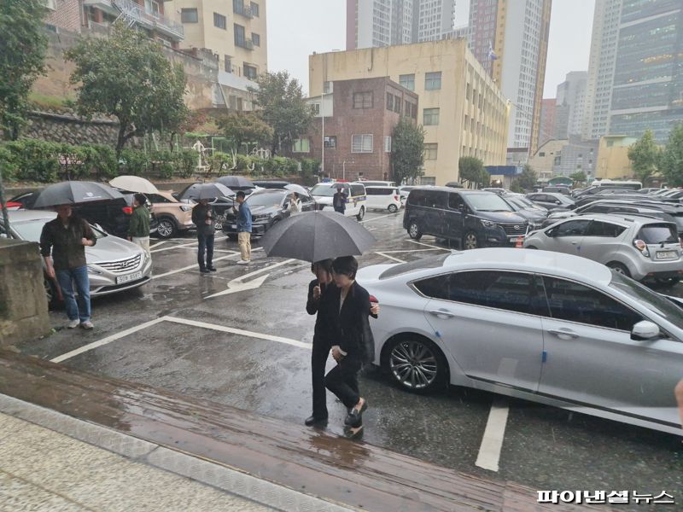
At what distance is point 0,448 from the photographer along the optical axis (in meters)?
3.01

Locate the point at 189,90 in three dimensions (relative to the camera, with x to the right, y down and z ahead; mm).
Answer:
(-13019, -14266, 36500)

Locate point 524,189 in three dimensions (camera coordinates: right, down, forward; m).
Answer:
(33.16, -12.14, 76.94)

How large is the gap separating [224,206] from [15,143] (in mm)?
7131

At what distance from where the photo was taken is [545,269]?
13.8ft

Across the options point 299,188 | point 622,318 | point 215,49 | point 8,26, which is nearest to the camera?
point 622,318

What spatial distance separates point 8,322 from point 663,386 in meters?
7.23

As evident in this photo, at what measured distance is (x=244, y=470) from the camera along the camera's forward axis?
2.90m

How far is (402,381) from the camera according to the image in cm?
468

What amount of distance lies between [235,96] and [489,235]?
124ft

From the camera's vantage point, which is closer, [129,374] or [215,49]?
[129,374]

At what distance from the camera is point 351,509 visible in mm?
2510

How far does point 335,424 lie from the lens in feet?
13.4

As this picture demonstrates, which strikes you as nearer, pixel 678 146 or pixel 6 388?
pixel 6 388

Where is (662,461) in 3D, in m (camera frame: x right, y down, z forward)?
(2.67, 1.71, 3.53)

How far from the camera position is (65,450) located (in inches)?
119

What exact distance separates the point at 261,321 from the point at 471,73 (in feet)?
189

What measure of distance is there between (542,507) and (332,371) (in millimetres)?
1892

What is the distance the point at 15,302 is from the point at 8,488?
364 cm

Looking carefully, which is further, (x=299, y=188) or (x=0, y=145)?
(x=299, y=188)

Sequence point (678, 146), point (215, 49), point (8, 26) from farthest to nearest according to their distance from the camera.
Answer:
point (215, 49)
point (678, 146)
point (8, 26)

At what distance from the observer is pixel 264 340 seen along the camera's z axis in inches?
238

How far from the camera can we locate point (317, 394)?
13.0ft
